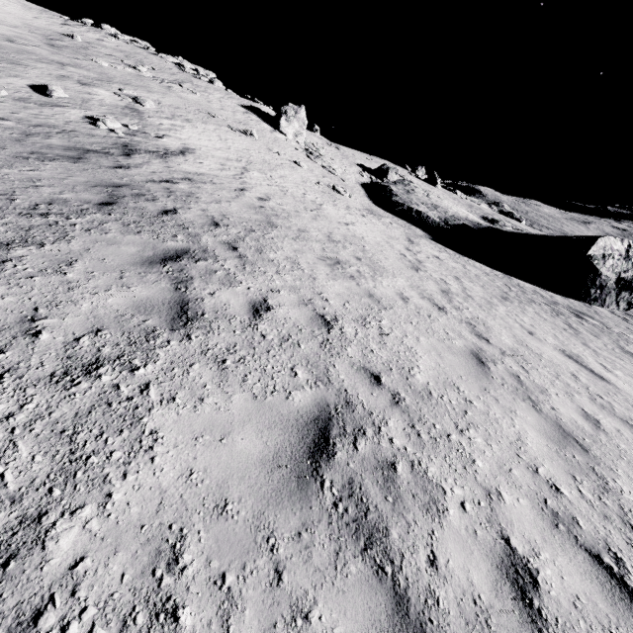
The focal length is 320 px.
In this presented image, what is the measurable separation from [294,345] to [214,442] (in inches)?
71.8

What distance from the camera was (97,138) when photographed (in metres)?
11.8

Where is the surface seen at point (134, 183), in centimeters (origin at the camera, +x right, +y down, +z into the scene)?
(-493, -359, 855)

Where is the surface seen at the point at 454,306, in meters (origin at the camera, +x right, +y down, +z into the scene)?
(3.76, -0.28, 8.62)

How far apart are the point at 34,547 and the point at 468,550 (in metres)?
3.09

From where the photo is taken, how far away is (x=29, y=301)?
3578 millimetres

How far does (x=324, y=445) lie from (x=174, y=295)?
299 cm

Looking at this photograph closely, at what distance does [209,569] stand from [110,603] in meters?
0.54

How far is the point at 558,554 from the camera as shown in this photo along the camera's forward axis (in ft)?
9.30

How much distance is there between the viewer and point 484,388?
16.6ft

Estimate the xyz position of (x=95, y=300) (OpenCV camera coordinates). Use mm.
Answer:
(-2746, -203, 3932)

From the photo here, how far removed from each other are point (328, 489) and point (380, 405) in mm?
1350

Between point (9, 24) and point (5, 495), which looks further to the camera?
point (9, 24)

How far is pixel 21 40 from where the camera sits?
20594 millimetres

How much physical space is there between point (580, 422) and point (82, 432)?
22.0ft

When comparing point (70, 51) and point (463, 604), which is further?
point (70, 51)

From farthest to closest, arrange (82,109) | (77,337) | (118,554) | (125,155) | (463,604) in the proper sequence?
(82,109) → (125,155) → (77,337) → (463,604) → (118,554)

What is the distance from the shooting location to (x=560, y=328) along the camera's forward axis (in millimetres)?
11227

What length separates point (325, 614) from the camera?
2.02m

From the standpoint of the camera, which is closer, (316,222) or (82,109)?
(316,222)

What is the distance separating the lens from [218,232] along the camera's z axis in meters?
7.10

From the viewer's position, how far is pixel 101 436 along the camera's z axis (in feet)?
8.36

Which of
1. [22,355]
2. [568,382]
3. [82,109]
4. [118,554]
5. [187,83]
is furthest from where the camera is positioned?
[187,83]
